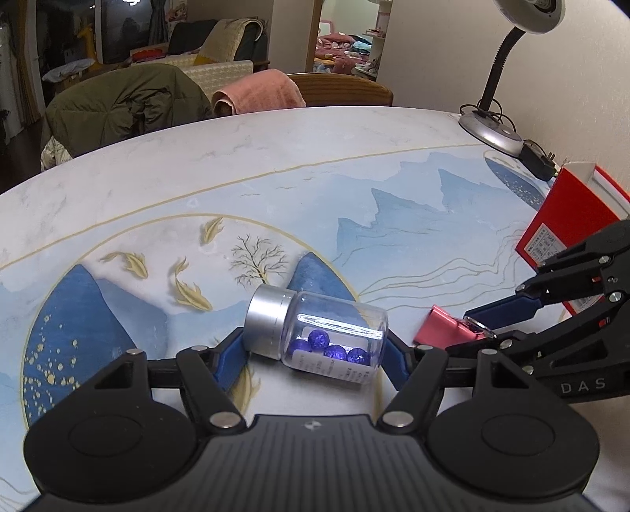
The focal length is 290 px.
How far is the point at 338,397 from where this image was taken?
15.2cm

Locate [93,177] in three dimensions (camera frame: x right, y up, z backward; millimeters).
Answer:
(-260, 102, -268)

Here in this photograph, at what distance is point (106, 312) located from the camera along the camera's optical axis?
6.47 inches

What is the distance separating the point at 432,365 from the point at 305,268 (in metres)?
0.138

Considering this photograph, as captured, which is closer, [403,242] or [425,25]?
[403,242]

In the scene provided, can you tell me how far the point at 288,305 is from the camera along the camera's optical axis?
13.3 centimetres

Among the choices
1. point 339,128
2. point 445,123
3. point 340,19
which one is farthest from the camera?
point 340,19

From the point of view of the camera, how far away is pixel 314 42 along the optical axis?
1666mm

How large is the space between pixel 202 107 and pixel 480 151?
77.6 cm

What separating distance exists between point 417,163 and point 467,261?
17.9cm

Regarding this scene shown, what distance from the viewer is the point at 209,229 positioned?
0.751 ft

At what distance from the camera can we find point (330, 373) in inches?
5.25

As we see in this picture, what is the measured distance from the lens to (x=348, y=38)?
328.7 centimetres

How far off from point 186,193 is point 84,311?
0.147m

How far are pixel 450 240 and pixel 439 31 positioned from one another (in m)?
0.907

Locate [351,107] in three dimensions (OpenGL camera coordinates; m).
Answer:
(0.072, 0.285, -0.487)

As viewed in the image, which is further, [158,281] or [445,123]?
[445,123]

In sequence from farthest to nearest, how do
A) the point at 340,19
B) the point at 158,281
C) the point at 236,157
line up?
the point at 340,19
the point at 236,157
the point at 158,281

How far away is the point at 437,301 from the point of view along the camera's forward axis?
20.7 cm

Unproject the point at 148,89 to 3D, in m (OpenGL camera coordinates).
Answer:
(-0.507, 0.536, -0.693)

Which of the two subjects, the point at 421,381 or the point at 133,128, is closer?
the point at 421,381

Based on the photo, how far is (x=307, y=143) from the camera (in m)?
0.354

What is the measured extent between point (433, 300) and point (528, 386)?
148 mm
